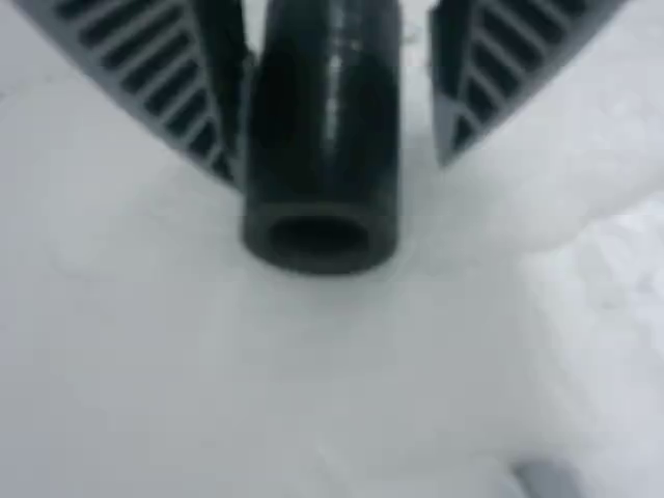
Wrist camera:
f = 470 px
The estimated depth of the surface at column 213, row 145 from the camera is 3.3 inches.
